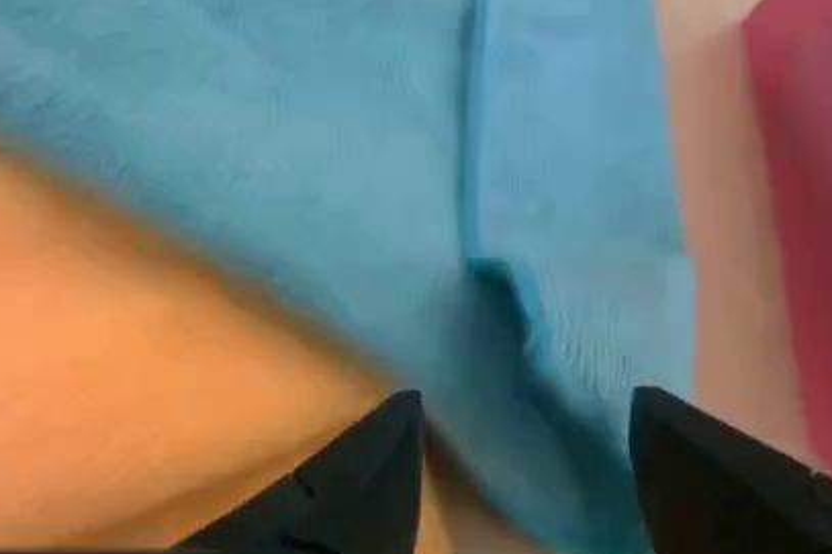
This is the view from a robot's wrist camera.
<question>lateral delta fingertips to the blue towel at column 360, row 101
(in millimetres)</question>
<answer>left 37</answer>
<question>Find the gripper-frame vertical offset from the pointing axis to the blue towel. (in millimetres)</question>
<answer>up 44</answer>
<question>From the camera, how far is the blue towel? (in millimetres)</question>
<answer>171</answer>
